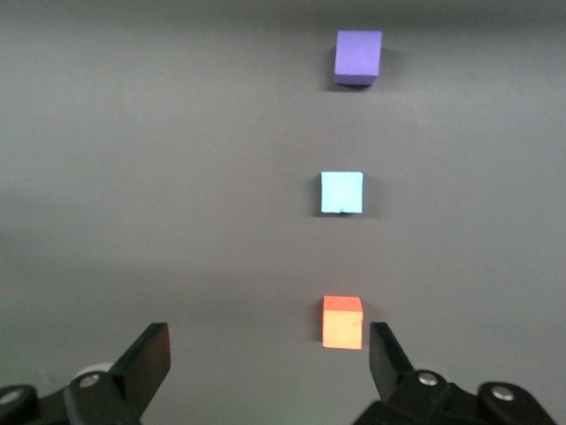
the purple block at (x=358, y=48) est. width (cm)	6.1
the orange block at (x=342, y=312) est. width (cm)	6.0
